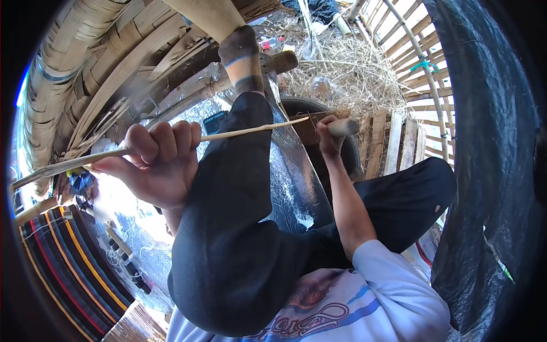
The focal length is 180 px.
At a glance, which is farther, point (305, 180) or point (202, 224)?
point (305, 180)

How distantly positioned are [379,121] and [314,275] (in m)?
0.745

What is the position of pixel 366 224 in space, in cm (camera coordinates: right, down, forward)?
(18.9, 12.3, 33.5)

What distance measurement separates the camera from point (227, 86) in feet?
1.472

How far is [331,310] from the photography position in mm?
191

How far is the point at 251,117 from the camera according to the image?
1.003 ft

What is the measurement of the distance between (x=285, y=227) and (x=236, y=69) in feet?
1.537

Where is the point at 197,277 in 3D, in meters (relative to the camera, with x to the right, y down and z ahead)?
(-0.063, 0.083, 0.103)

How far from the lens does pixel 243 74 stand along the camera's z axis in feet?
1.134

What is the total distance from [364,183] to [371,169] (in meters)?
0.251

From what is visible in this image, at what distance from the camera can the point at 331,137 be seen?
15.12 inches

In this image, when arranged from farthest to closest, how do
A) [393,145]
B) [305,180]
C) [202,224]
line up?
[393,145] → [305,180] → [202,224]

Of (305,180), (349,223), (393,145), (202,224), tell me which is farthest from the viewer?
(393,145)

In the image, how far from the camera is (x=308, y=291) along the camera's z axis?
254 mm

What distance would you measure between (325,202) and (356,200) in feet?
0.528

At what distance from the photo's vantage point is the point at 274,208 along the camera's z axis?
521 millimetres

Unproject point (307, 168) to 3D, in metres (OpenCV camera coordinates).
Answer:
(0.078, 0.002, 0.498)

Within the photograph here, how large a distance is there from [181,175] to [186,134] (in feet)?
0.168

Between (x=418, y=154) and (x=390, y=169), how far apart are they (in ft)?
0.814

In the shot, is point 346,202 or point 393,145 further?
point 393,145

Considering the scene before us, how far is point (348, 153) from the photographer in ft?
2.127

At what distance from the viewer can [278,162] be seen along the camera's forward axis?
483 millimetres
